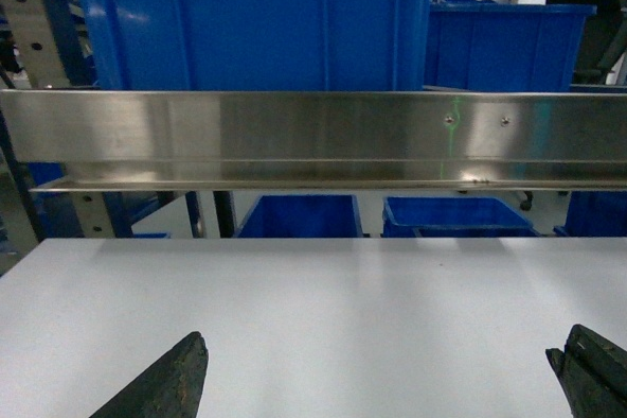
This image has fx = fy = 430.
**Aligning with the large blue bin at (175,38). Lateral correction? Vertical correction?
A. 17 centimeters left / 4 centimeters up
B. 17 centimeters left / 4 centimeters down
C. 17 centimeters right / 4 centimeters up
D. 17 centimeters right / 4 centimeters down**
A

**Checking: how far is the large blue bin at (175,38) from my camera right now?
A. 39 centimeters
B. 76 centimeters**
A

